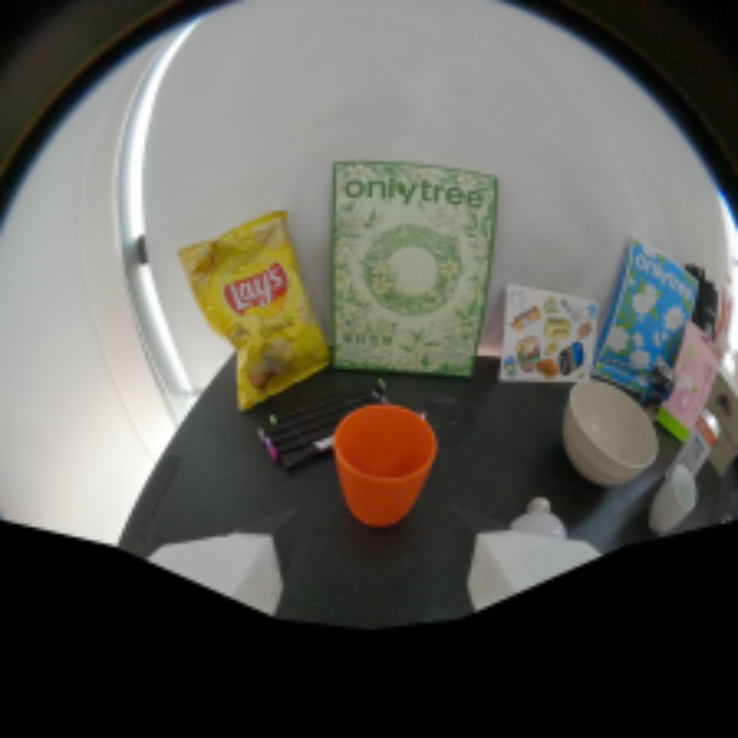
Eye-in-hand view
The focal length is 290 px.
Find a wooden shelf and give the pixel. I don't see a wooden shelf.
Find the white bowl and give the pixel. (x=607, y=433)
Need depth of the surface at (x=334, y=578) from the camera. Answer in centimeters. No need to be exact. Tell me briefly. Looks like 19 cm.
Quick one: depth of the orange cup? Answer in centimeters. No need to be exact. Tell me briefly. Its depth is about 26 cm.
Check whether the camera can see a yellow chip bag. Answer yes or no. Yes.
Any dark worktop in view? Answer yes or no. Yes.
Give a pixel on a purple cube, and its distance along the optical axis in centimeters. I can't see the purple cube here.
